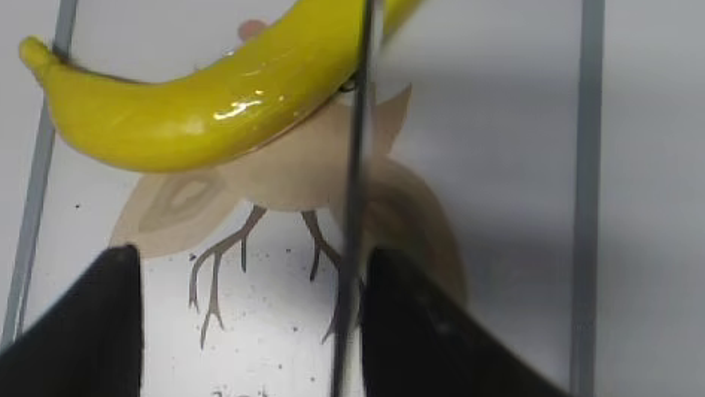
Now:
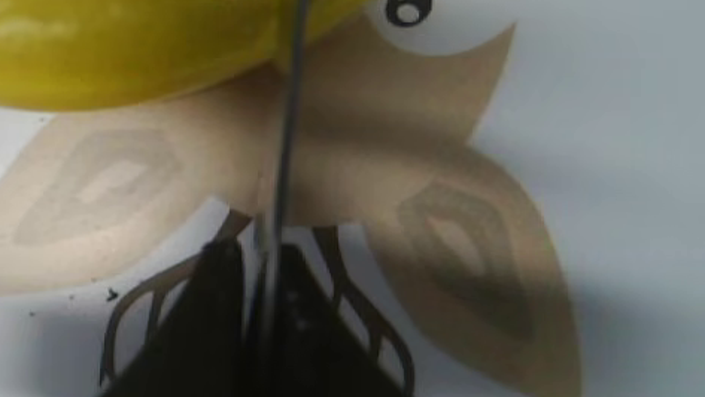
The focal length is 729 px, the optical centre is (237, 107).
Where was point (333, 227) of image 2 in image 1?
[313, 211]
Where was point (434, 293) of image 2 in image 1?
[375, 245]
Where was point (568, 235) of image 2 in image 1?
[454, 205]
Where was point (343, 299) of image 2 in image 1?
[321, 251]
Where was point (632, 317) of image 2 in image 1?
[499, 252]
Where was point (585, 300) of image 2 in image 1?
[467, 244]
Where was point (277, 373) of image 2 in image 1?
on the gripper
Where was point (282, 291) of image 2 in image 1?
on the gripper
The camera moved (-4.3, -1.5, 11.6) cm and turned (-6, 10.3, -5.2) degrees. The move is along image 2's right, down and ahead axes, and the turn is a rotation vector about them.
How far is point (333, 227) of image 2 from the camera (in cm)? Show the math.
In image 1: (313, 211)
Lens distortion: small
Corrected for the turn = (313, 211) rotated by (6, -10.3, 5.2) degrees = (175, 134)
Disparity in x = 175 − 333 = -158 px
Pixels from centre = 175 − 237 = -62 px
Depth = (focal length × move right − pixels from centre × move ahead) / disparity = (729 × (-4.3) − (-62) × 11.6) / (-158) = (-3134.7 − (-719.2)) / (-158) = -2415.5 / (-158) = 15.3 cm
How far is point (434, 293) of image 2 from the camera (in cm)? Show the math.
In image 1: (375, 245)
Lens distortion: small
Corrected for the turn = (375, 245) rotated by (6, -10.3, 5.2) degrees = (232, 171)
Disparity in x = 232 − 434 = -202 px
Pixels from centre = 232 − 237 = -5 px
Depth = (focal length × move right − pixels from centre × move ahead) / disparity = (729 × (-4.3) − (-5) × 11.6) / (-202) = (-3134.7 − (-58)) / (-202) = -3076.7 / (-202) = 15.2 cm
